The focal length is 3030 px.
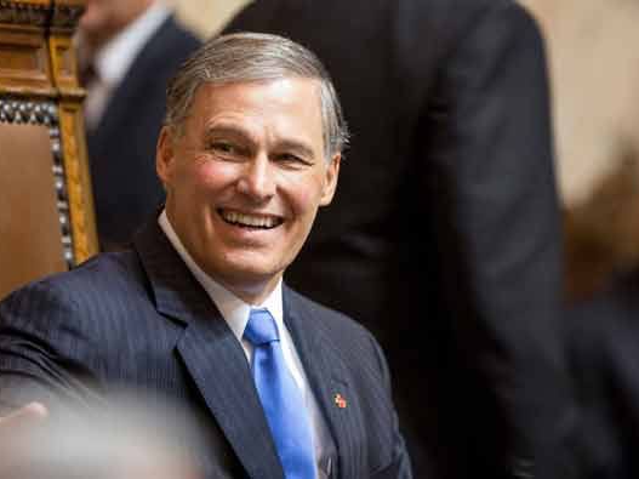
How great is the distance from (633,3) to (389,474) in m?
8.79

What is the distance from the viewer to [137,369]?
366 cm

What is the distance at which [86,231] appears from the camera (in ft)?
15.3

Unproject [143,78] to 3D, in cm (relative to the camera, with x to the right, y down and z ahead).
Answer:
(-40, -36, 680)

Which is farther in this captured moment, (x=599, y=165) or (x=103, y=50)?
(x=599, y=165)

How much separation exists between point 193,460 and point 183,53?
11.2ft

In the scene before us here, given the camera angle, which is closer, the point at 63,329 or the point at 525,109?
the point at 63,329

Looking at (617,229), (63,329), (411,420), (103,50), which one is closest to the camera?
(63,329)

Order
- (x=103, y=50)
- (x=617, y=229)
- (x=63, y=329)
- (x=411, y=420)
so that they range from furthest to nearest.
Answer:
(x=617, y=229)
(x=103, y=50)
(x=411, y=420)
(x=63, y=329)

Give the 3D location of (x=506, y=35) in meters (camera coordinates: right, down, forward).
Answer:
(0.37, -0.40, 5.94)

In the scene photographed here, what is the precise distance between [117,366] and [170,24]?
3.43m

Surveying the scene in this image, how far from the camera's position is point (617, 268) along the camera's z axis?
35.8 feet

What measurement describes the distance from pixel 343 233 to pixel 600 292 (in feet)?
7.23

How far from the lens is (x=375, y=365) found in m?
4.33

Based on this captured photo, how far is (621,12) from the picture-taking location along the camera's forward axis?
41.6ft

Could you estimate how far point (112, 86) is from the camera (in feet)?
22.7

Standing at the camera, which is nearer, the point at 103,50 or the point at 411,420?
the point at 411,420

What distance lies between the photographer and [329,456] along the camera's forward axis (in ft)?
12.7

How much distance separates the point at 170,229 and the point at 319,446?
14.5 inches

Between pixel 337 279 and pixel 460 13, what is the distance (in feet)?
1.89

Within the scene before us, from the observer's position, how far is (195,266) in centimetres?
394

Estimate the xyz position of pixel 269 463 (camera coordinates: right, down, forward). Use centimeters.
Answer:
(-6, 27, 364)

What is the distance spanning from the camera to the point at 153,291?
3.83 meters
